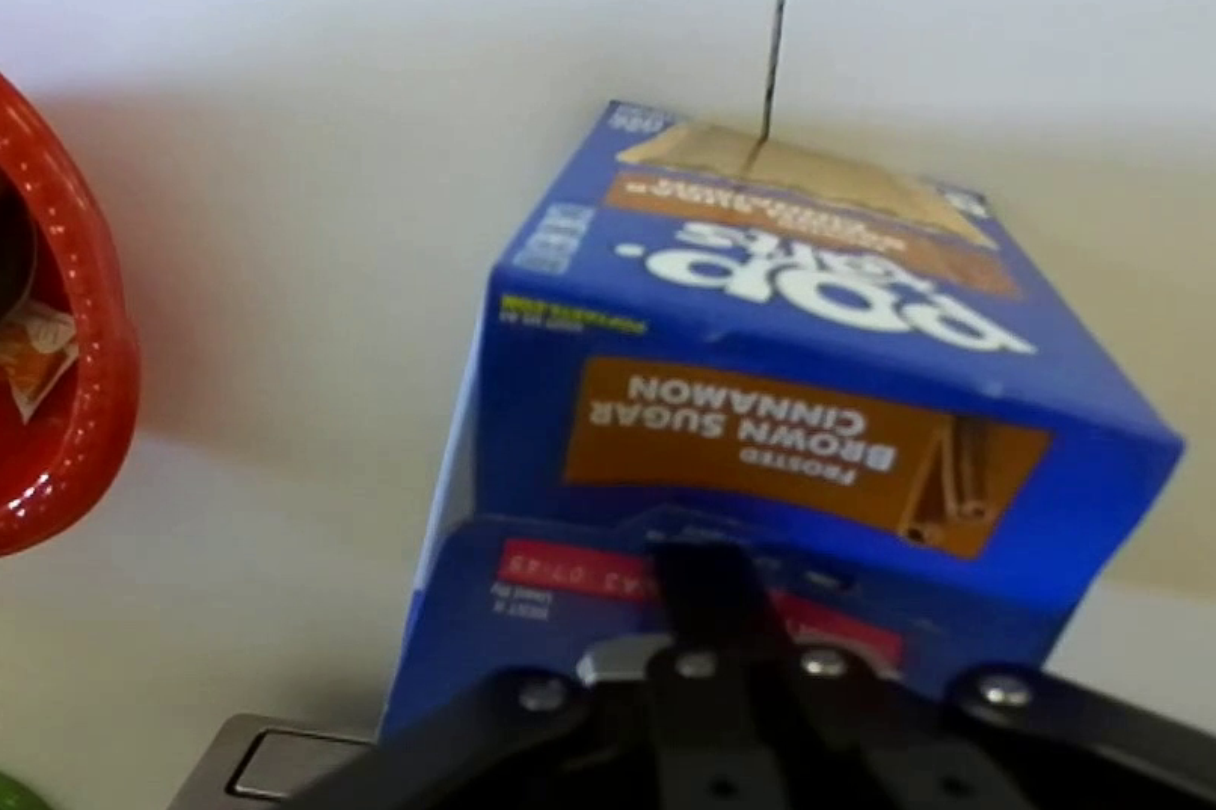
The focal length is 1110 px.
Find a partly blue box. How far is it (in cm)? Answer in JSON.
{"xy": [789, 364], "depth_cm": 14.3}
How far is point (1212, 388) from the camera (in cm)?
26.4
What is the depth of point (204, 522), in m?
0.342
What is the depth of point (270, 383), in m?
0.315
